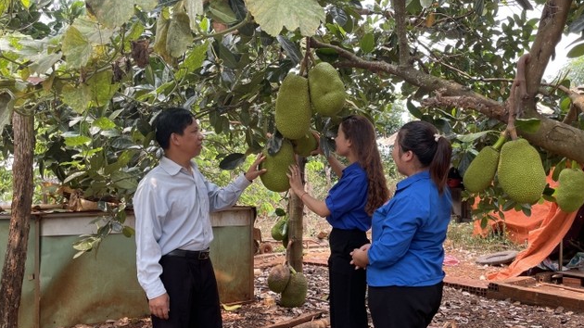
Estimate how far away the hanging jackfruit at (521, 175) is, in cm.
186.5
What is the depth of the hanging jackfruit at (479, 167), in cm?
196.7
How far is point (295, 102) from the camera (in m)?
2.160
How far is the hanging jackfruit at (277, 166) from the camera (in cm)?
241.8
